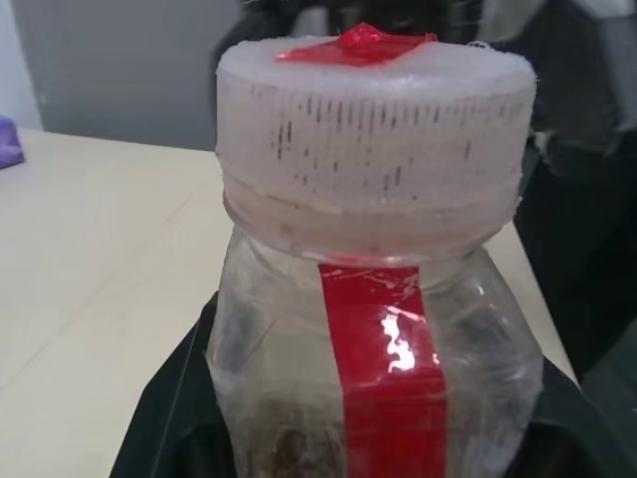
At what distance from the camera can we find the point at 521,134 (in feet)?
0.20

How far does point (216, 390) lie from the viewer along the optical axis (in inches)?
2.43

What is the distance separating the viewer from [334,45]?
6.6cm

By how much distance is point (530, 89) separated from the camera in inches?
2.43

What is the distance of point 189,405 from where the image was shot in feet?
0.20

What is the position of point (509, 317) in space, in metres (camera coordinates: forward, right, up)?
(0.064, 0.027, -0.011)

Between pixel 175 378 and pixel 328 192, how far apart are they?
3.6cm

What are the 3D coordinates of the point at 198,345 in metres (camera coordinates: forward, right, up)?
(0.070, -0.019, -0.017)

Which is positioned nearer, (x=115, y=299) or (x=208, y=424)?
(x=208, y=424)

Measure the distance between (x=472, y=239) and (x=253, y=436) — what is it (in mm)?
40

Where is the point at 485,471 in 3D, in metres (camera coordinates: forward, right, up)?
(0.060, 0.023, -0.032)

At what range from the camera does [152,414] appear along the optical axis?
6.0 cm

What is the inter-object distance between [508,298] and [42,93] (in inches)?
36.10

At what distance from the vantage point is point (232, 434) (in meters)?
0.06

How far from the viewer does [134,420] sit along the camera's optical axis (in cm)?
6.0

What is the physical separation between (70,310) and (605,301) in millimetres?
926

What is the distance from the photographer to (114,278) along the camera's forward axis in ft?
1.30

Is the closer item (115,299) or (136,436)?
(136,436)

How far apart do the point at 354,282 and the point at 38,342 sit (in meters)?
0.35
